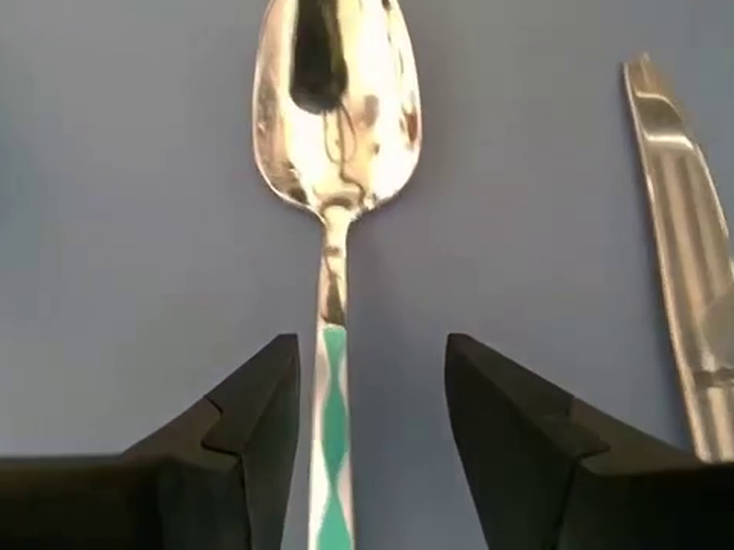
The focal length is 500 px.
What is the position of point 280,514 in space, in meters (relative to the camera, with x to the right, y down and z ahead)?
(-0.011, 0.031, 0.063)

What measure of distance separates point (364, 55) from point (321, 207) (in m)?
0.037

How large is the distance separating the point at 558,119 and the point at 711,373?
2.58 inches

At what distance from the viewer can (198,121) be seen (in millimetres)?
131

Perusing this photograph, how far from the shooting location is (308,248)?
4.91 inches

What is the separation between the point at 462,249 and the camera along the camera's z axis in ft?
0.397

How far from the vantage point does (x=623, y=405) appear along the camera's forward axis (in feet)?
0.375

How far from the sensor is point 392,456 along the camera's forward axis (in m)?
0.118

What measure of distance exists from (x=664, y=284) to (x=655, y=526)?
0.081 metres

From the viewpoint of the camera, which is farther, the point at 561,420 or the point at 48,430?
the point at 48,430

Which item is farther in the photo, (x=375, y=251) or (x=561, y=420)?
(x=375, y=251)

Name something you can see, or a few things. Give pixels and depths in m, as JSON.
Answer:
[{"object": "spoon", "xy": [335, 92], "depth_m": 0.119}, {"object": "knife", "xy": [699, 260], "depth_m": 0.114}]

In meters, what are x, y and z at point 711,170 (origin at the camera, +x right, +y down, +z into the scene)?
(0.078, -0.024, 0.118)

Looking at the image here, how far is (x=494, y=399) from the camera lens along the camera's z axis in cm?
8.0

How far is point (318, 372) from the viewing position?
11.4cm

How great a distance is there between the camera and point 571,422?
0.224ft

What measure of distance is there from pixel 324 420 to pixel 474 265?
0.165ft
